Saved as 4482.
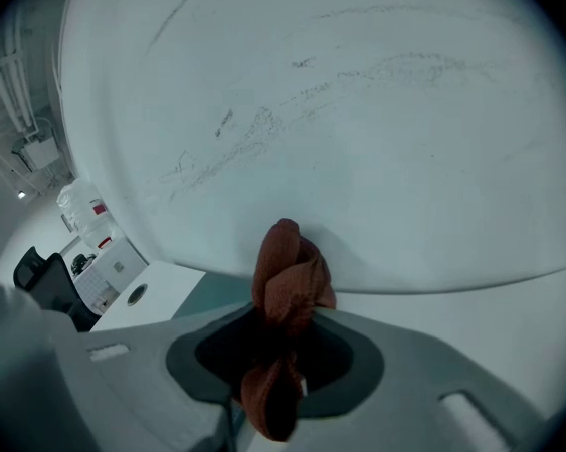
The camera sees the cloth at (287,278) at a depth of 9.5 centimeters.
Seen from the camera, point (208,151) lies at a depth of 12.3 centimeters.
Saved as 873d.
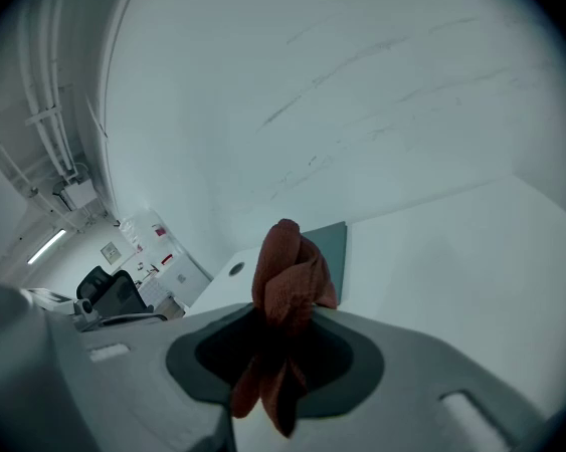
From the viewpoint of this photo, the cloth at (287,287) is 8.7 centimeters away.
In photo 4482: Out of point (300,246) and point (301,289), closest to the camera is point (301,289).
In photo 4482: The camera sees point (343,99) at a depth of 7.0 centimeters.
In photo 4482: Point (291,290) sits 8.8 centimeters from the camera.
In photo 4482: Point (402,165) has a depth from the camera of 7.6 centimeters.
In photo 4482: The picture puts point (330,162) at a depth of 9.3 centimeters.
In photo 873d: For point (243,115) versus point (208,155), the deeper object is point (208,155).
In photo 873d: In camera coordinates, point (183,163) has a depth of 52.8 centimeters.
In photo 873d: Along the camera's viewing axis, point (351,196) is 34.8 centimeters out.
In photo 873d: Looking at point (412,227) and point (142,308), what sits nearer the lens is point (412,227).
